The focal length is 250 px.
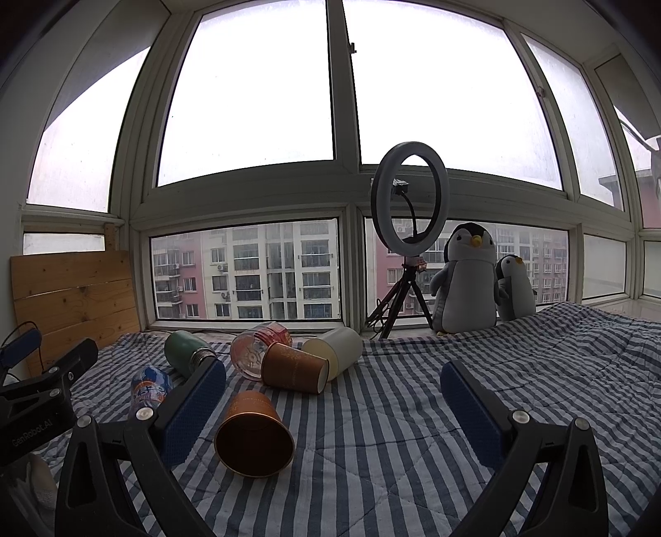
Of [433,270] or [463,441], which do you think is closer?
[463,441]

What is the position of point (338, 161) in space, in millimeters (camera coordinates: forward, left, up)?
(617, -21, 328)

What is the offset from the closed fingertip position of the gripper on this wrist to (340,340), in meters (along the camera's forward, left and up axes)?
(0.279, -0.015, -0.054)

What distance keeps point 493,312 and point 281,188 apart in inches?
25.33

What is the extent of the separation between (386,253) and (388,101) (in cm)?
49.4

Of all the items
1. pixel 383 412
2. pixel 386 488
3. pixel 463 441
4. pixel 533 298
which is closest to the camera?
pixel 386 488

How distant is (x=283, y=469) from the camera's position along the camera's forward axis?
19.6 centimetres

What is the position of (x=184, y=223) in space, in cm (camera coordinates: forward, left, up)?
(66.4, 44.4, 18.9)

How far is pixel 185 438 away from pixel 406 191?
64.2 centimetres

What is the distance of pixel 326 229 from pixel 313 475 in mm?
606

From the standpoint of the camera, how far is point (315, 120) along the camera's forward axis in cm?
62.7

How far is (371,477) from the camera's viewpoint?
183 millimetres

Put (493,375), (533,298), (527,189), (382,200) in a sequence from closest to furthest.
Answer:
(493,375) < (382,200) < (533,298) < (527,189)

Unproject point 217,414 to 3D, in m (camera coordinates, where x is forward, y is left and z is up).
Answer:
(0.283, 0.151, -0.172)

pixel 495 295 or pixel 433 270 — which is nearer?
pixel 495 295

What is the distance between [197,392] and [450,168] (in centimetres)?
81.1

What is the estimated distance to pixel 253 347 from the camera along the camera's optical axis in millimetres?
379

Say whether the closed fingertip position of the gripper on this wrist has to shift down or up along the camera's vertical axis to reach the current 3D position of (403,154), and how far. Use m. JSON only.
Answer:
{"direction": "up", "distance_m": 0.291}

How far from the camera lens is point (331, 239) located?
698mm

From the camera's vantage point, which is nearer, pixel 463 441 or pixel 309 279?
pixel 463 441

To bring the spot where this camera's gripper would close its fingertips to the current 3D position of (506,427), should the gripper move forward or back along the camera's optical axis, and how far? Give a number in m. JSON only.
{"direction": "back", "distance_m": 0.075}

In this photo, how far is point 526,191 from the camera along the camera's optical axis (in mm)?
603

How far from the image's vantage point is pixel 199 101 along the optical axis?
61.5cm

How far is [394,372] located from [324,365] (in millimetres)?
130

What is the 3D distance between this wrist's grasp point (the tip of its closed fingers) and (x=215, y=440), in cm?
14.8

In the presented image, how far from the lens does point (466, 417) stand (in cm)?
7.6

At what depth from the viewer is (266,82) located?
0.609 metres
